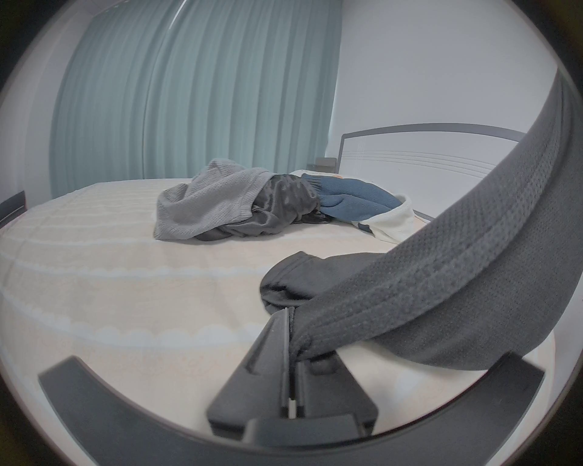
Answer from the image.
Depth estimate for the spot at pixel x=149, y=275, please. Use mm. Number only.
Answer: 123
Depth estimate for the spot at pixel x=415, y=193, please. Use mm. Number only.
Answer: 611
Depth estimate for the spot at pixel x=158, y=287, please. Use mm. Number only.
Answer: 114
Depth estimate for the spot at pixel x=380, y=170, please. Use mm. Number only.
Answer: 809
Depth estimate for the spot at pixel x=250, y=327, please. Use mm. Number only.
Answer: 102
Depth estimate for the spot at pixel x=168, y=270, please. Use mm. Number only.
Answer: 138
